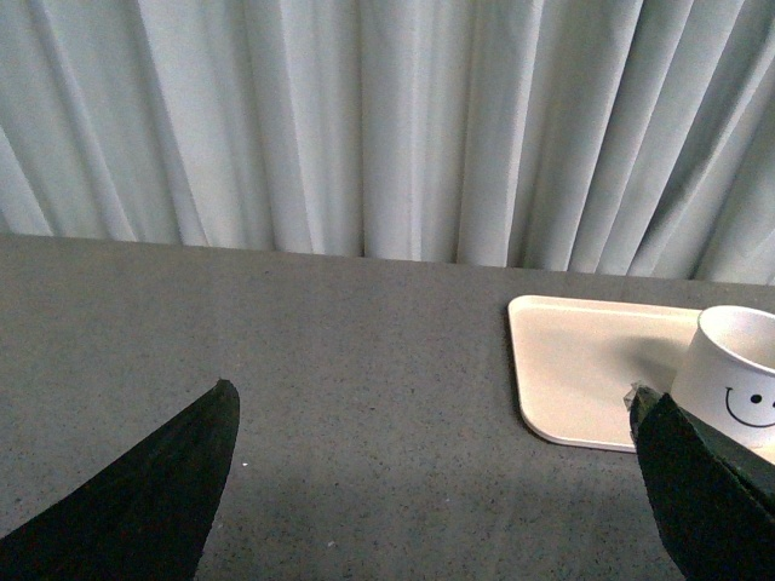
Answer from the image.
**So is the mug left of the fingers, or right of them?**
Right.

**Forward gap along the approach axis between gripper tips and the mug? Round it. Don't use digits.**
Nineteen centimetres.

